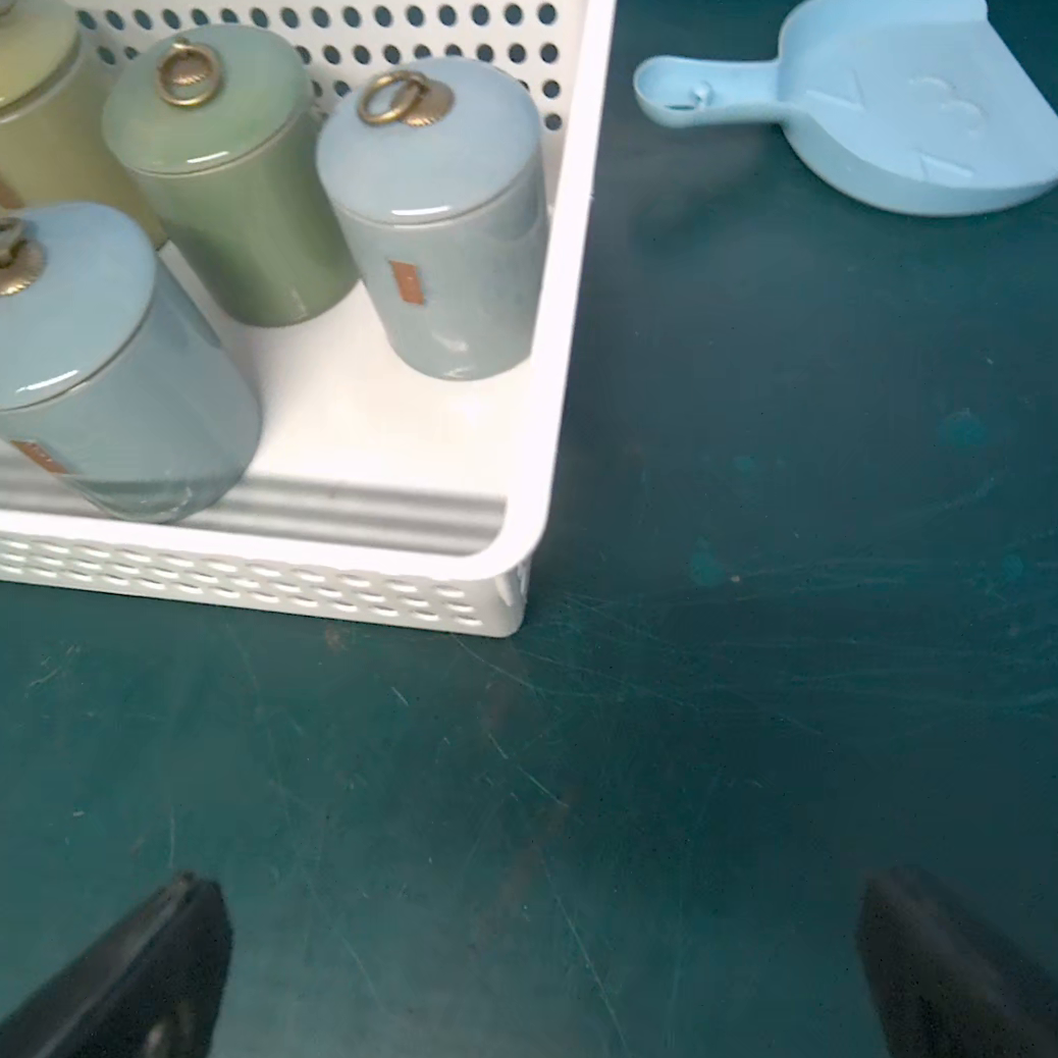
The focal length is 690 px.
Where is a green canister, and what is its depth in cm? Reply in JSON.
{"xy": [207, 118], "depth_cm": 25.5}
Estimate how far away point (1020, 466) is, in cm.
27.2
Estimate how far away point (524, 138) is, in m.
0.241
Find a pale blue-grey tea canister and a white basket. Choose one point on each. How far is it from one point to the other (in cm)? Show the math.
Pale blue-grey tea canister: at (64, 339), depth ~ 21.6 cm
White basket: at (383, 513), depth ~ 28.3 cm
Gap across the image ~ 9.9 cm
Depth gap = 28.3 - 21.6 = 6.7 cm
Straight-line distance = sqrt(gap across the image**2 + depth gap**2) = sqrt(9.9**2 + 6.7**2) = 12.0 cm
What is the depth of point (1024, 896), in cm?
21.1
